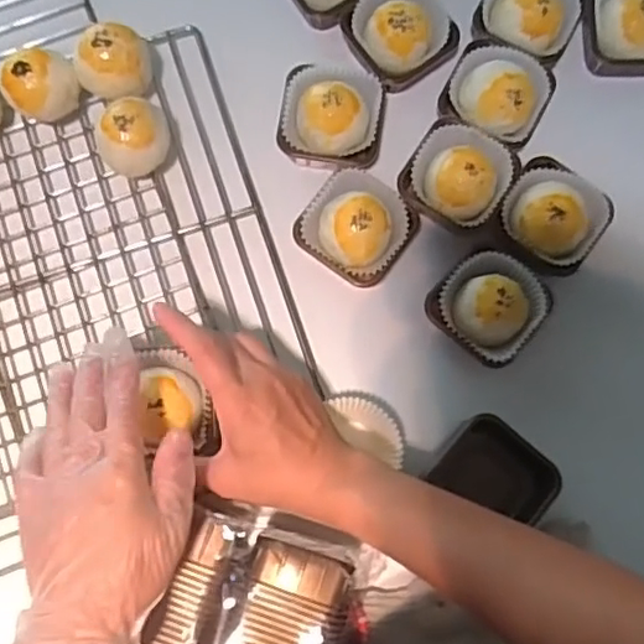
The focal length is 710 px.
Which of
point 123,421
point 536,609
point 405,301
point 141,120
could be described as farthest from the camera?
point 405,301

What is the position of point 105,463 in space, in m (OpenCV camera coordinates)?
(-0.117, 0.077, 0.385)

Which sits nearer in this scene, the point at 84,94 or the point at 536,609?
the point at 536,609

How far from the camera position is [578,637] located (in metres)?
0.330

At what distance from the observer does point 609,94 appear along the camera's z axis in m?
0.574

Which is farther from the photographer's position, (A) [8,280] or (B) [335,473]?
(A) [8,280]

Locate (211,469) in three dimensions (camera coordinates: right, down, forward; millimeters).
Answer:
(-69, 92, 440)

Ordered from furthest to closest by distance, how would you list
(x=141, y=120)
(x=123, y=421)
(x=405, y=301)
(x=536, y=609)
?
(x=405, y=301) → (x=141, y=120) → (x=123, y=421) → (x=536, y=609)

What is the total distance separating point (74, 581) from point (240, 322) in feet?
0.723

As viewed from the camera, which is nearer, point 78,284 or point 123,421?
point 123,421

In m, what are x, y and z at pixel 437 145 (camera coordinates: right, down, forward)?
(0.085, -0.130, 0.526)

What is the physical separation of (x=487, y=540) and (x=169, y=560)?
0.554 ft

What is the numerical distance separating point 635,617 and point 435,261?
0.981 ft

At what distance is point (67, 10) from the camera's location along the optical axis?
22.67 inches

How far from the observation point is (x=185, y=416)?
0.462 meters

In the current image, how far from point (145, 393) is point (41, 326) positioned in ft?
0.388

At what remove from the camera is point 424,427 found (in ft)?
1.722

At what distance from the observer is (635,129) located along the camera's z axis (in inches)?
22.23

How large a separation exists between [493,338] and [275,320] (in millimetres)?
158

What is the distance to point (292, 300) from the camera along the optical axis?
537mm

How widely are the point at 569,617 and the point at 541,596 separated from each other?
1.5 centimetres

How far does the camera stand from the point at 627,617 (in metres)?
0.317

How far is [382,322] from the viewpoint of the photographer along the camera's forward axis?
54.3 cm
